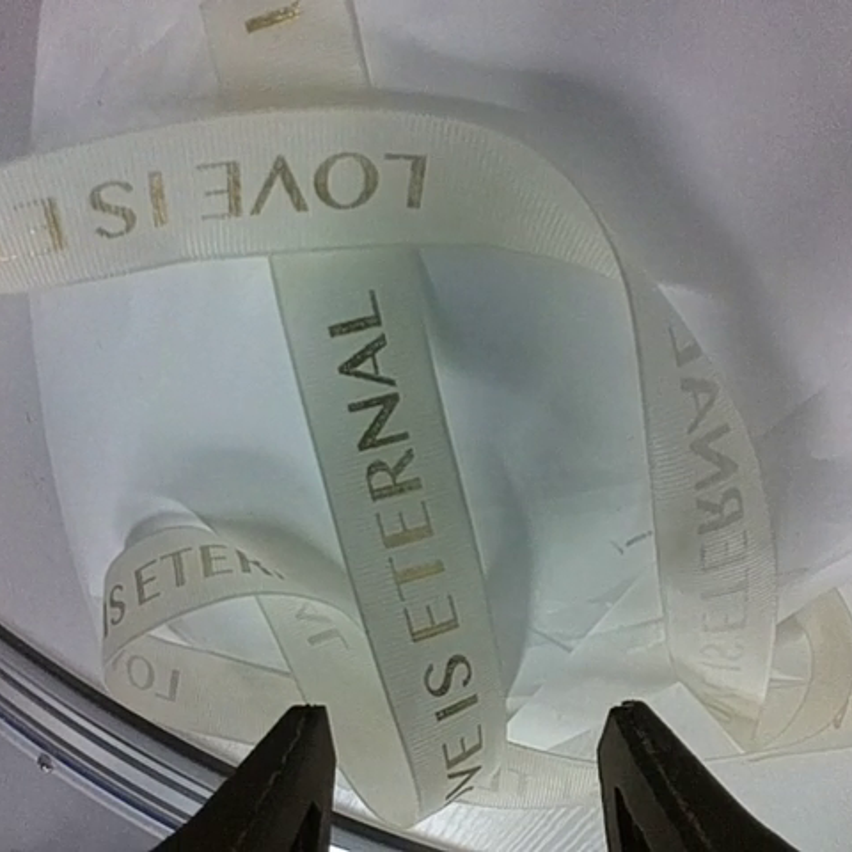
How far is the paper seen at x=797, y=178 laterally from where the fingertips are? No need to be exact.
Looks like 7 cm to the right.

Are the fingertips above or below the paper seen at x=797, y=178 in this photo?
In the photo, the fingertips are below the paper seen at x=797, y=178.

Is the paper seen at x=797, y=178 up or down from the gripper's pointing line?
The gripper should go up.

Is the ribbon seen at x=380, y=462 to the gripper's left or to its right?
For the ribbon seen at x=380, y=462, it's left.

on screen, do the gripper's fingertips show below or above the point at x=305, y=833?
The gripper's fingertips appear above the point at x=305, y=833 in the picture.

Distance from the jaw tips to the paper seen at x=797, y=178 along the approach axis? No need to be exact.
Approximately 7 cm.

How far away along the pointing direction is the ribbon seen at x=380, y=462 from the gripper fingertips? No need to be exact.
About 3 cm.

